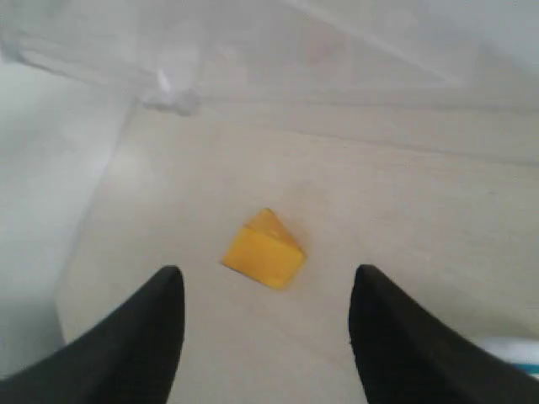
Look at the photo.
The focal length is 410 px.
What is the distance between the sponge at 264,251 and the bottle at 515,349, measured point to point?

Around 153mm

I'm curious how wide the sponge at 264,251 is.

Around 52mm

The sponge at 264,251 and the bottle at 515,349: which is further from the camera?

The sponge

